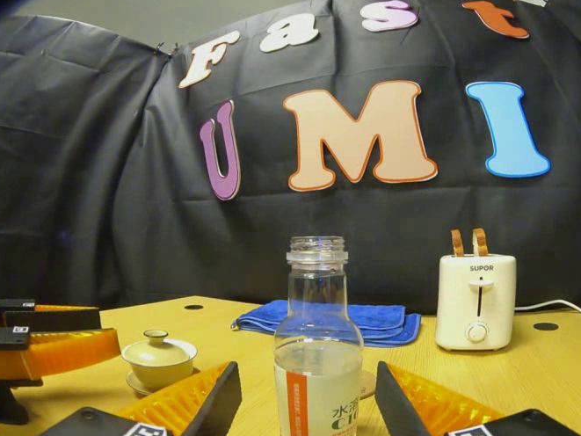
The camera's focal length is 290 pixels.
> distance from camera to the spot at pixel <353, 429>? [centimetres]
14.1cm
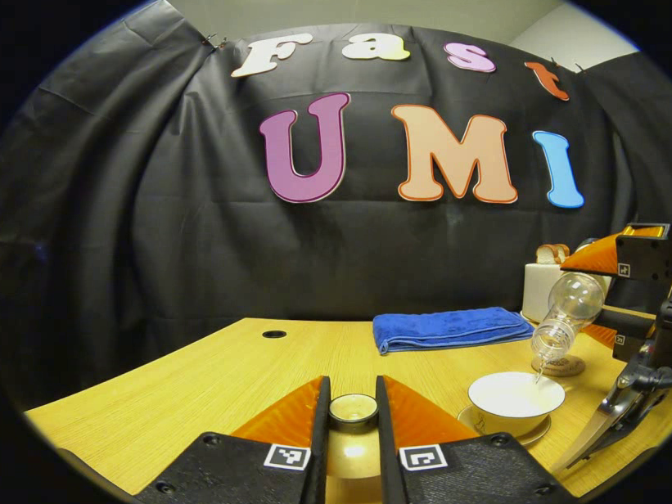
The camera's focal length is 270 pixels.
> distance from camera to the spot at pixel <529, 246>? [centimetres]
57.4cm
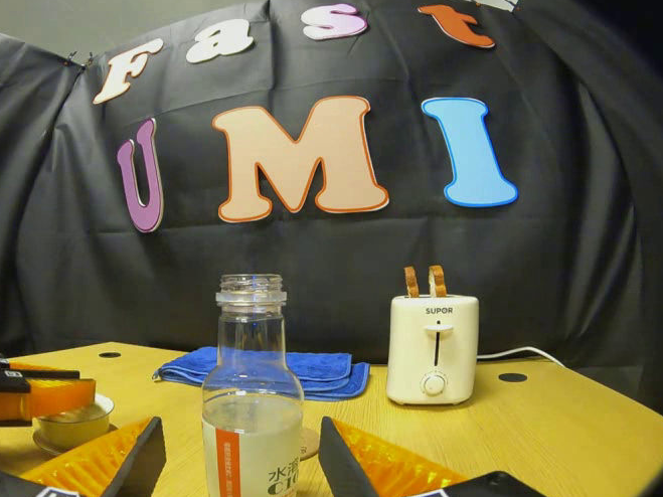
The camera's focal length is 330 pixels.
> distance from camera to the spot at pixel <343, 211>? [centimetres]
65.4cm
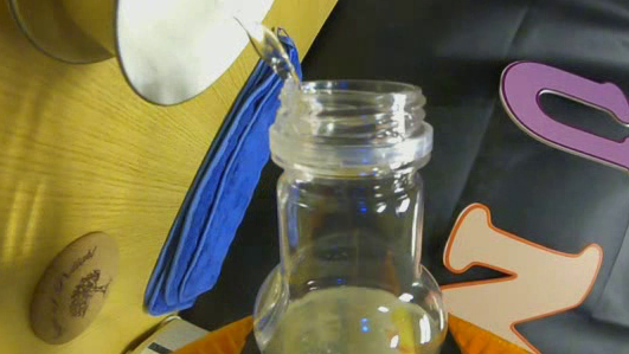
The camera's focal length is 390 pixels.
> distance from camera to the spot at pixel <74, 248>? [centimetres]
19.6cm
